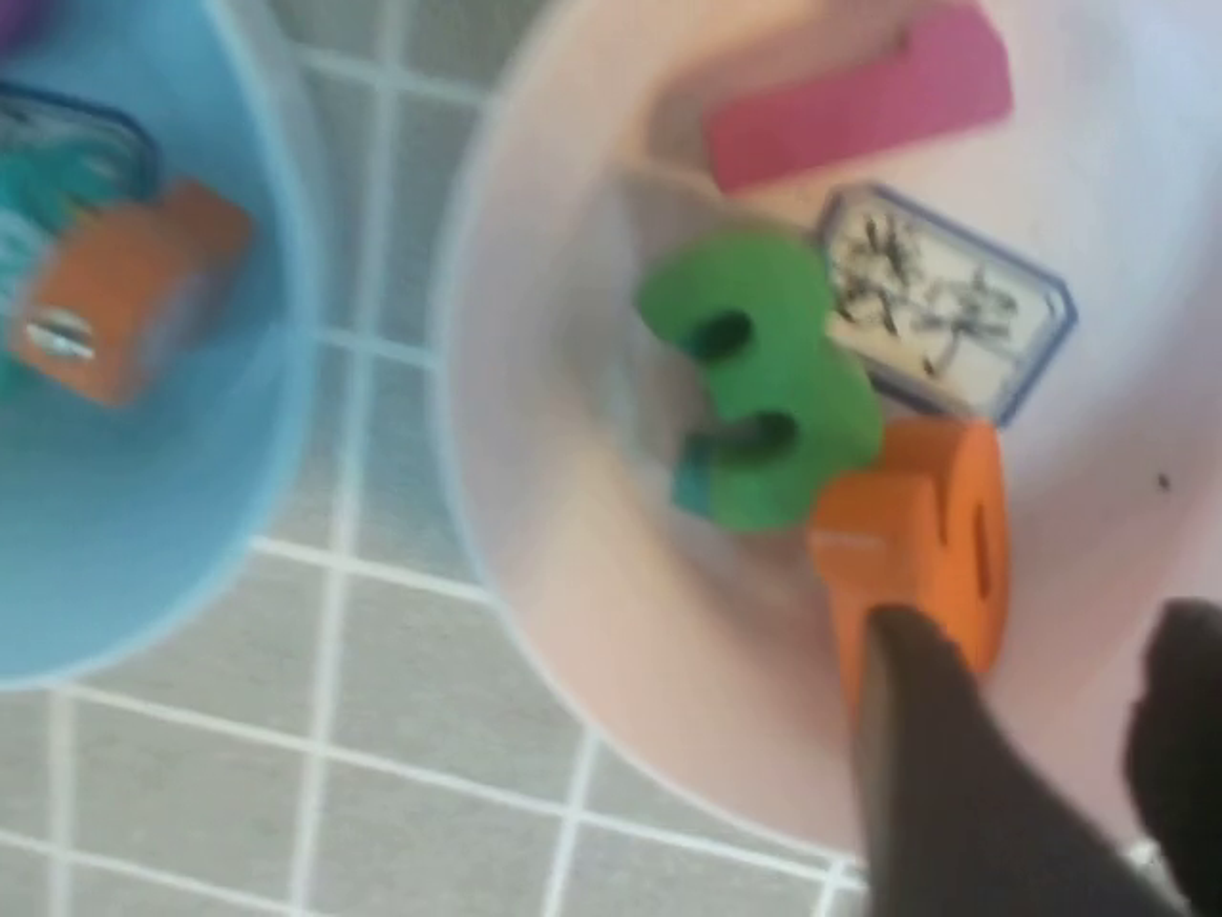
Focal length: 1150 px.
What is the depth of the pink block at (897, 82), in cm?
13.9
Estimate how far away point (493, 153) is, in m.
0.123
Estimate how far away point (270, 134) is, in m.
0.126
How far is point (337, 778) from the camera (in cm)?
21.9
